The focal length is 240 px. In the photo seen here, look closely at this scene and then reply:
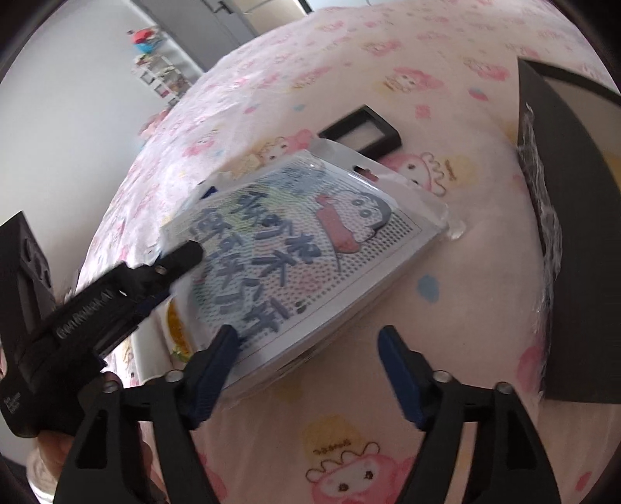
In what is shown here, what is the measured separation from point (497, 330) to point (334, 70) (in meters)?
0.436

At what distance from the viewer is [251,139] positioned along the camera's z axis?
30.9 centimetres

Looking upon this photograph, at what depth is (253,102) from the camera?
0.371m

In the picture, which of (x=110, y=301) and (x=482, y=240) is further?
(x=482, y=240)

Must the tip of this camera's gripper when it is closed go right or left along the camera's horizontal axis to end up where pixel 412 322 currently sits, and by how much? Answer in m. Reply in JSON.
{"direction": "right", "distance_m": 0.065}

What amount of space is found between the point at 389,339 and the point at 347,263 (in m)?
0.056

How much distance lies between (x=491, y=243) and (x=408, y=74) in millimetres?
281

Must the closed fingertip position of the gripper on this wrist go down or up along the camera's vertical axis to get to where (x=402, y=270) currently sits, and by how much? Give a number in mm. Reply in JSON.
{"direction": "up", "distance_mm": 33}

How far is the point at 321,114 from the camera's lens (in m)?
0.269

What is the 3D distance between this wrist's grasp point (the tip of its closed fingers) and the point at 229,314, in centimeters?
4.8

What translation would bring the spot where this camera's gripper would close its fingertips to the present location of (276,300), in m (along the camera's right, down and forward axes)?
(-0.018, -0.017, 0.003)

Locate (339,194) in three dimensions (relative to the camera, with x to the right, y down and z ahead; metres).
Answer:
(0.024, -0.053, 0.173)

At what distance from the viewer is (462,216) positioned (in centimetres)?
14.7

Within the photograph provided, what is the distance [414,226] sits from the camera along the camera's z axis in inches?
5.69

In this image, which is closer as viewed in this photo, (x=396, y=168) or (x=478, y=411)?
(x=478, y=411)

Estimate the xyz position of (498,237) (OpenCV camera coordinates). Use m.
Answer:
(0.136, -0.020, 0.130)

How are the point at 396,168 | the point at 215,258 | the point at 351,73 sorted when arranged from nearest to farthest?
the point at 215,258
the point at 396,168
the point at 351,73

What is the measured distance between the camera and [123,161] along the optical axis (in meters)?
1.536

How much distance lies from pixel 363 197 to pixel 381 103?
0.172m

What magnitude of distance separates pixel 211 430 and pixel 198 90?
1083 millimetres

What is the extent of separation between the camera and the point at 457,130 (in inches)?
6.96

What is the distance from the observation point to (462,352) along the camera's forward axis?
0.381 ft

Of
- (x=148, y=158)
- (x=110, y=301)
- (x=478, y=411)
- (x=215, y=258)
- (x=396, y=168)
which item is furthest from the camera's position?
(x=148, y=158)

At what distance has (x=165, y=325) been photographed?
0.229m

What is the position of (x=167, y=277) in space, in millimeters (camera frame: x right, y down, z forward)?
(-80, 7, 120)

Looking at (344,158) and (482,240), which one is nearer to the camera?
(482,240)

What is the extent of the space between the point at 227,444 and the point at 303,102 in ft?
1.394
